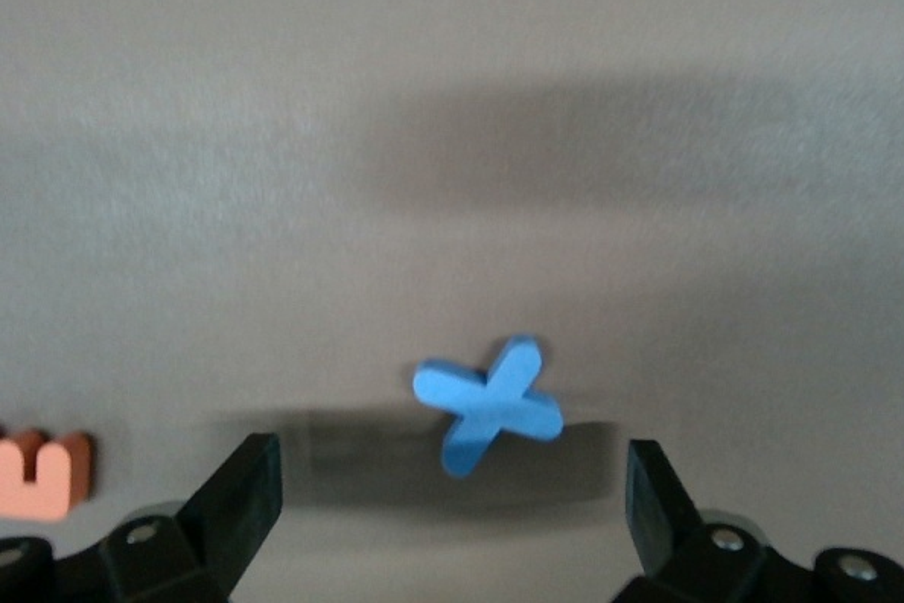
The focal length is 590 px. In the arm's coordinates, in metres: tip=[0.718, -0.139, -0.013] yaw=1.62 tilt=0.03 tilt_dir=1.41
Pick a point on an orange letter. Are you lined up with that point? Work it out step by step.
Orange letter: pixel (43, 469)
Where the gripper would land: (454, 467)
Offset right in the image ≈ -0.102 m
Offset up in the image ≈ 0.010 m
Image right, in the arm's axes = (cos(yaw), sin(yaw)) = (cos(1.62), sin(1.62)) = (-0.049, 0.999)
Image up, in the arm's axes = (-sin(yaw), cos(yaw)) = (-0.999, -0.049)
Move = offset right * image right + offset up * image up = -0.102 * (-0.049, 0.999) + 0.010 * (-0.999, -0.049) = (-0.005, -0.102) m
New position = tip + move = (0.718, -0.139) + (-0.005, -0.102) = (0.713, -0.241) m
Distance to move = sqrt((-0.005)^2 + (-0.102)^2) = 0.102 m
Lined up (within 0.02 m)? 0.102 >= 0.02, so no
